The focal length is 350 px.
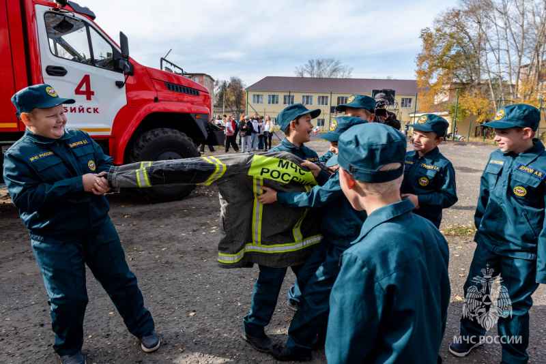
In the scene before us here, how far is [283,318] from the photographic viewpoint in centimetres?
316

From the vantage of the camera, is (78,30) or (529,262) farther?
(78,30)

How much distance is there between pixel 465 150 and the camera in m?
19.2

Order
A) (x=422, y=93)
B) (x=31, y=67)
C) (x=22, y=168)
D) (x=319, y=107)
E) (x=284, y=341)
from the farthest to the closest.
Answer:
1. (x=319, y=107)
2. (x=422, y=93)
3. (x=31, y=67)
4. (x=284, y=341)
5. (x=22, y=168)

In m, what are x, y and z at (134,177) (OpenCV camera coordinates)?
(-0.91, -0.03, 2.27)

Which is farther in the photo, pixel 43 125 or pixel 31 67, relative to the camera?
pixel 31 67

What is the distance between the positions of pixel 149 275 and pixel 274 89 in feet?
169

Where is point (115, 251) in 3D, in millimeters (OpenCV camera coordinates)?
(-1141, 505, 2512)

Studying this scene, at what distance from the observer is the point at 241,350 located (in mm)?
2707

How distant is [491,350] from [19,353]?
12.0 feet

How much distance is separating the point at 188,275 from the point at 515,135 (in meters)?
3.37

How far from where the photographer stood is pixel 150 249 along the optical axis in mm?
4656

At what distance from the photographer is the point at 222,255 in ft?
8.32

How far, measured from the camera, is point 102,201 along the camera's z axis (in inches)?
101

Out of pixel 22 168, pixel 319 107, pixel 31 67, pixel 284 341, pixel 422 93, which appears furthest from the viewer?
pixel 319 107

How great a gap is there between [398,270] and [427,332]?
0.84ft

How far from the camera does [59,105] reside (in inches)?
93.9

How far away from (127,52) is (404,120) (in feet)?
165

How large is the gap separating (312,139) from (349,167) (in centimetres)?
2521

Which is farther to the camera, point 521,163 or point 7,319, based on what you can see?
point 7,319

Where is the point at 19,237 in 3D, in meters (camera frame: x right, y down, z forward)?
(-3.68, 0.81, 5.05)

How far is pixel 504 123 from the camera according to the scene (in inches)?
98.7

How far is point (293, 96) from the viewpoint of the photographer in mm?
52750
